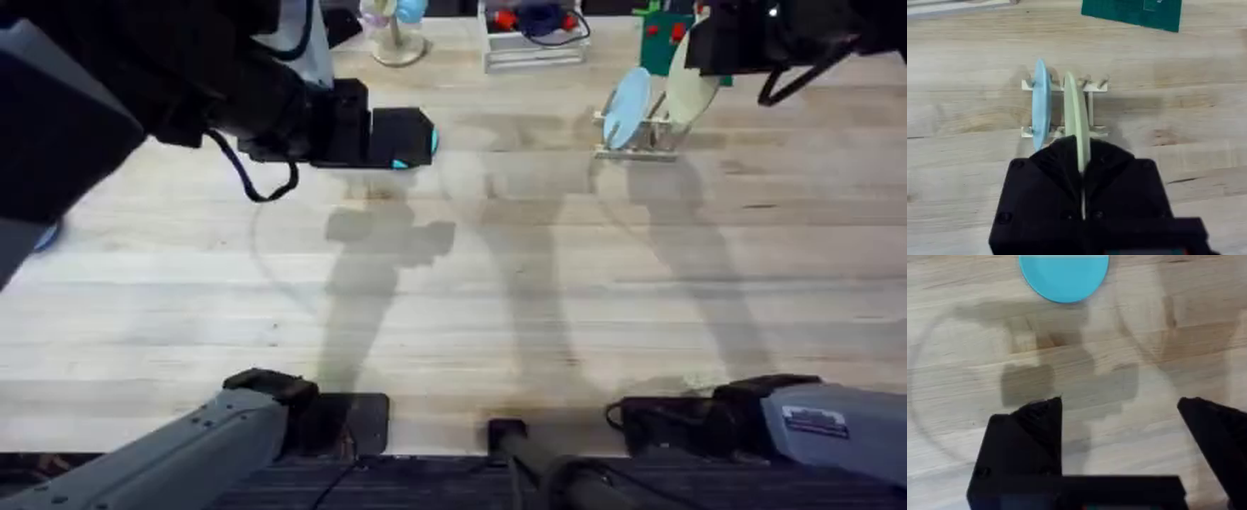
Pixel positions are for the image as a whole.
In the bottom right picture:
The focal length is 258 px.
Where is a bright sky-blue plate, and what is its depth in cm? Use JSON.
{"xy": [1063, 275], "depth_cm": 32.8}
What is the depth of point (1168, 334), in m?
0.37
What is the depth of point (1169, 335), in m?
0.37
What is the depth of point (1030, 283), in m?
0.32
